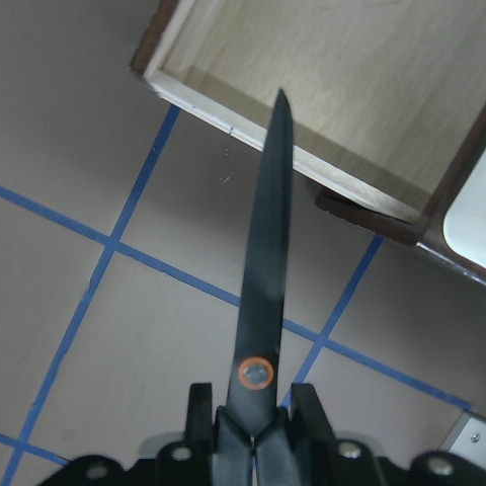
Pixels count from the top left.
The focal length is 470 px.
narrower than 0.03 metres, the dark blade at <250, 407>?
yes

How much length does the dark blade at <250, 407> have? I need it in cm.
10.1 centimetres

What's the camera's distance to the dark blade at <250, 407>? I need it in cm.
14.9 centimetres

